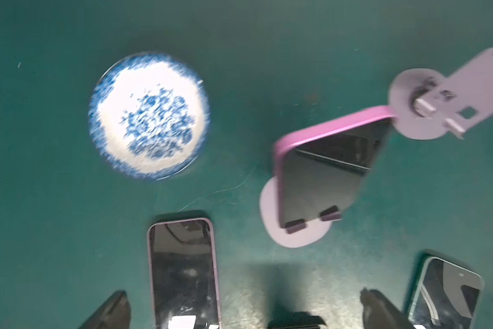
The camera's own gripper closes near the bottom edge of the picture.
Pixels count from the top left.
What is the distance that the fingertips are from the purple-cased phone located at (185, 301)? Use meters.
My estimate: 0.255 meters.
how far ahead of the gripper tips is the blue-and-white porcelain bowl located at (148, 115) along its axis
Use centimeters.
24.4 centimeters or so.
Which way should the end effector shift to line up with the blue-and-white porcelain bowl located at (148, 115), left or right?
I'm going with left.
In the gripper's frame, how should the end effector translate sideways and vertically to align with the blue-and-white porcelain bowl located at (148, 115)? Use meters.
Go 0.110 meters to the left and 0.029 meters down.
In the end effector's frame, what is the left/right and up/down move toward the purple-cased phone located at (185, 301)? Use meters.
The alignment correction needed for the purple-cased phone located at (185, 301) in the gripper frame is 0.066 meters to the left and 0.196 meters down.
